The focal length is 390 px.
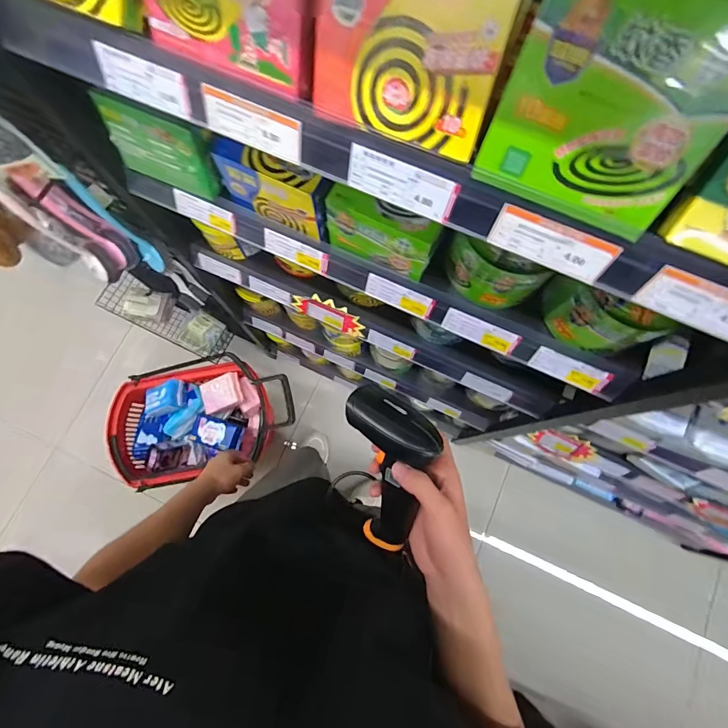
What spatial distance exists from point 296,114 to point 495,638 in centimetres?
50.3

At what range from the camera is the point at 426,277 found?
0.552 meters

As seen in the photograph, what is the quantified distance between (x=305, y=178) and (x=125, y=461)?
117.7 cm

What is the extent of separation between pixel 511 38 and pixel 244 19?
20.2 cm

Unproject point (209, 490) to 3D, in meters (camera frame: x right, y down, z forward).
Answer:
(-0.244, 0.199, 0.621)

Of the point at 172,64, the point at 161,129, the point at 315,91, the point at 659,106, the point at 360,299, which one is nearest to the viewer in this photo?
the point at 659,106

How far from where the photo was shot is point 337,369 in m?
1.509

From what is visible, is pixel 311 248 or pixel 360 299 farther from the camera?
pixel 360 299

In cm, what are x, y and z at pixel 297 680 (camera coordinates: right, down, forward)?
(-5.6, 26.8, 33.4)

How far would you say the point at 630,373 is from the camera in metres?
0.500

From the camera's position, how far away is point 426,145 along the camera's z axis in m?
0.305

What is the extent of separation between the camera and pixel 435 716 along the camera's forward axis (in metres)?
0.303

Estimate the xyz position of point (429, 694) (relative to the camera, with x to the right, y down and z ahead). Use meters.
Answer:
(0.052, 0.263, 0.313)

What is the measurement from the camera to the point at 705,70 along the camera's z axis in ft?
0.746

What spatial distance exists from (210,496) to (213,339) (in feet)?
2.222

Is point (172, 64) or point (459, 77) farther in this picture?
point (172, 64)

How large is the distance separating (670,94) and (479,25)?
12.3cm

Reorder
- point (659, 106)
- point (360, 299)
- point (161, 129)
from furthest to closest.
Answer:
point (360, 299)
point (161, 129)
point (659, 106)

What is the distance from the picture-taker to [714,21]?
0.214 meters

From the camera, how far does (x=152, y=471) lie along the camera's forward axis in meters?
1.198

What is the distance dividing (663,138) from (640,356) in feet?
1.170

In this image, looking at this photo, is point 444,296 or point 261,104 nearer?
point 261,104

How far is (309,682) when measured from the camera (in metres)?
0.334
